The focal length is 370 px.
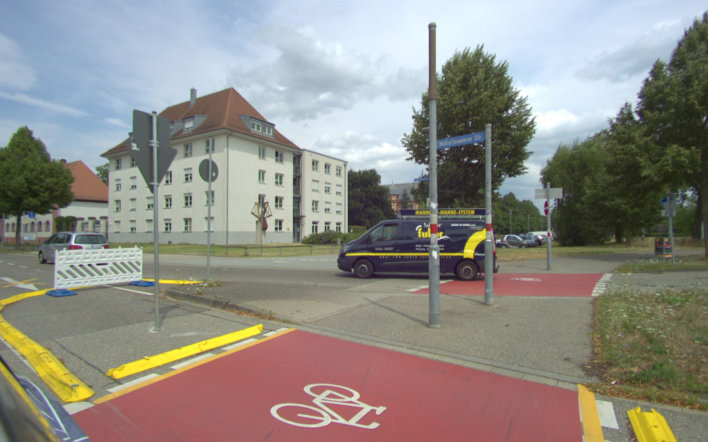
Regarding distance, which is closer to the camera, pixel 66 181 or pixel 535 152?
pixel 535 152

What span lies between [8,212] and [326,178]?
34365 mm

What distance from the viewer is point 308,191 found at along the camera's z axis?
49682mm

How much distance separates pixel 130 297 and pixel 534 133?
64.9 feet

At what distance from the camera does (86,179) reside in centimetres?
6520

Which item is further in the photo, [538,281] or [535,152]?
[535,152]

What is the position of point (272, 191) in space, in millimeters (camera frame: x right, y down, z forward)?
(-9593, -3341, 43927)

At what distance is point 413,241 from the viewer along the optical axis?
12017mm

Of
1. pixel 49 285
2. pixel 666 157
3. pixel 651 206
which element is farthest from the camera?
pixel 651 206

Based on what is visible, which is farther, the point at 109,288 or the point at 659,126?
the point at 659,126

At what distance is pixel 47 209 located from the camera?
113 feet

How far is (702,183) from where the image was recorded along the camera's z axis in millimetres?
18958

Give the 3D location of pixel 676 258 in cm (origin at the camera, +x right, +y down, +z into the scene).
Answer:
(1486, 167, 1756)

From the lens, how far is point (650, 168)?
1774 centimetres

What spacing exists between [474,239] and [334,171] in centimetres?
4441

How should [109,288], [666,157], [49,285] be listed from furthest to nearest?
1. [666,157]
2. [49,285]
3. [109,288]

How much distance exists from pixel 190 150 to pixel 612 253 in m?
39.3

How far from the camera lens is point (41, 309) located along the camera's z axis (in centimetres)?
735

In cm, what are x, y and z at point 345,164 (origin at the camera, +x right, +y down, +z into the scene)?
(-135, -844, 5765)

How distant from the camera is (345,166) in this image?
57.6m

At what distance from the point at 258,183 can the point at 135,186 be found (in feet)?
58.0

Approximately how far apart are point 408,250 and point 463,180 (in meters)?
12.0

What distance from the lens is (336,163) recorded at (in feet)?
182
